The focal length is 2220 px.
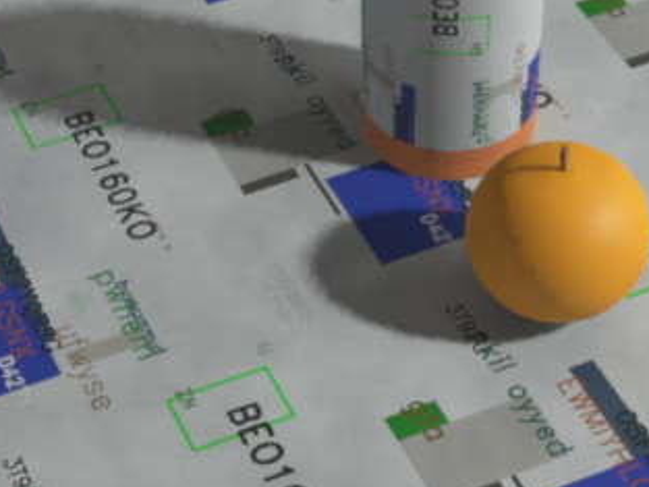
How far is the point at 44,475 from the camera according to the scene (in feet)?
2.395

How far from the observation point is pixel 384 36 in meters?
0.789

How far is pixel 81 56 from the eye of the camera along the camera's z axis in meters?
0.878

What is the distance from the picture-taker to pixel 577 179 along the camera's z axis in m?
0.741

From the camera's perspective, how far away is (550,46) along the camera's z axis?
87.6cm

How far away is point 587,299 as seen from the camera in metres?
0.744

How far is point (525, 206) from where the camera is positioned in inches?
29.05

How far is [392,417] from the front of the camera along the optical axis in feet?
2.445
